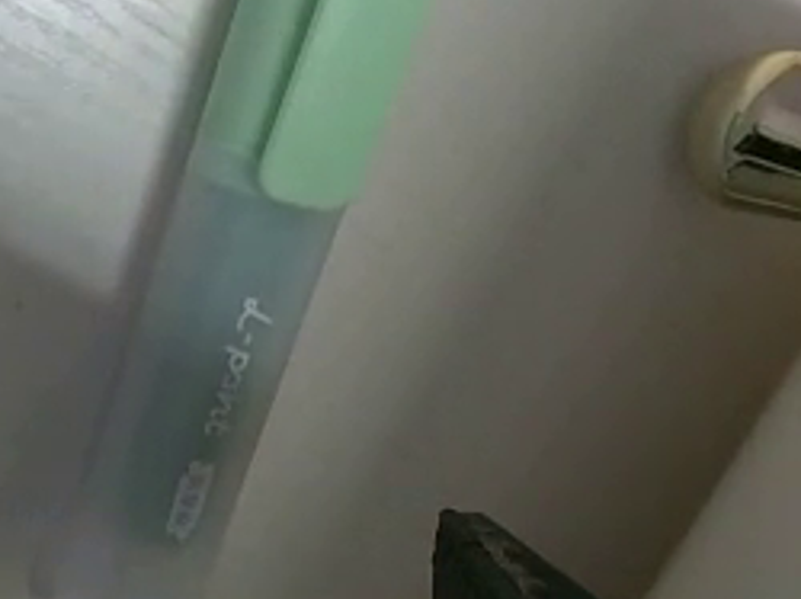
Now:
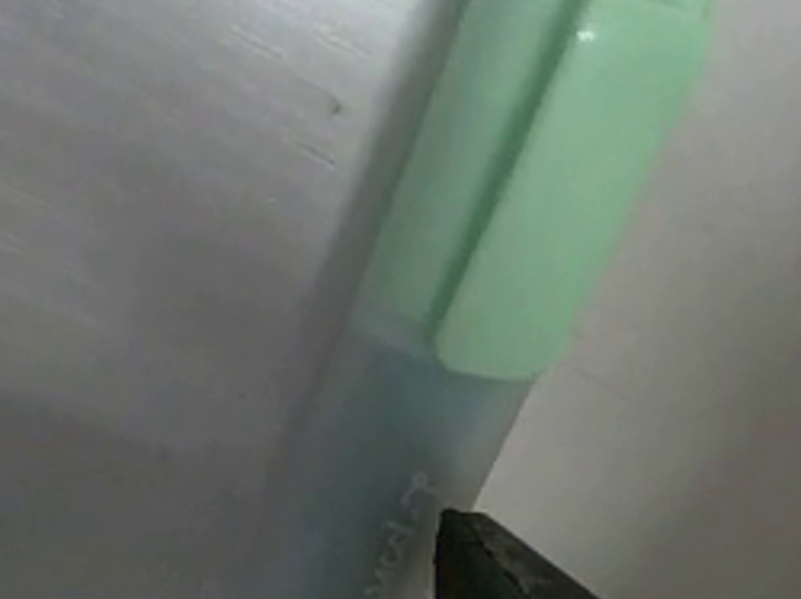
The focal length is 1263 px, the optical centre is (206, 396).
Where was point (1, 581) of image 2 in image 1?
out of view
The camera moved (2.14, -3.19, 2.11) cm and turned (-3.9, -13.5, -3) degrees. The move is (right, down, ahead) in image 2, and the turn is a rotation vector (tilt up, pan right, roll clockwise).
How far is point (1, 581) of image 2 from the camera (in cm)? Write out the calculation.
In image 1: out of view, so can't triangulate
Depth by eye ≈ 15.7 cm
